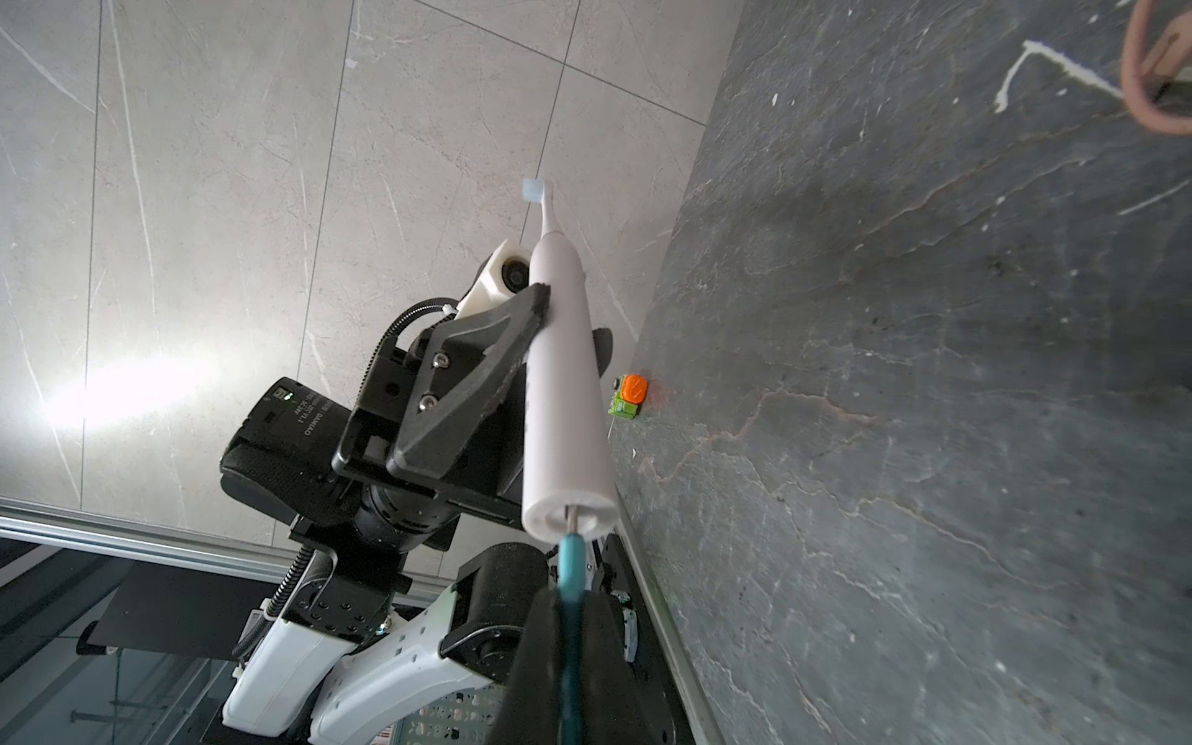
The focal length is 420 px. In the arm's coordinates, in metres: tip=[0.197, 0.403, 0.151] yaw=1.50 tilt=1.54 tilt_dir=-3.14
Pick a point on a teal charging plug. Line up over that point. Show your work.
Teal charging plug: pixel (571, 560)
Going straight down, the gripper lands at: (1038, 717)
Error right in the image ≈ 0.012 m (measured in the arm's xy plane; from this camera angle, the point appears left of the landing spot)
Error up in the image ≈ 0.002 m
Image right, in the arm's axes = (cos(yaw), sin(yaw)) = (cos(1.50), sin(1.50)) = (0.071, 0.997)
Image up, in the arm's axes = (-sin(yaw), cos(yaw)) = (-0.997, 0.071)
Move = error right × image right + error up × image up = 0.012 × (0.071, 0.997) + 0.002 × (-0.997, 0.071) = (-0.001, 0.012) m
New position = tip + move = (0.197, 0.403) + (-0.001, 0.012) = (0.196, 0.415) m
Length of the move = √((-0.001)² + 0.012²) = 0.012 m
Lined up already (within 0.02 m)? 0.012 < 0.02, so yes
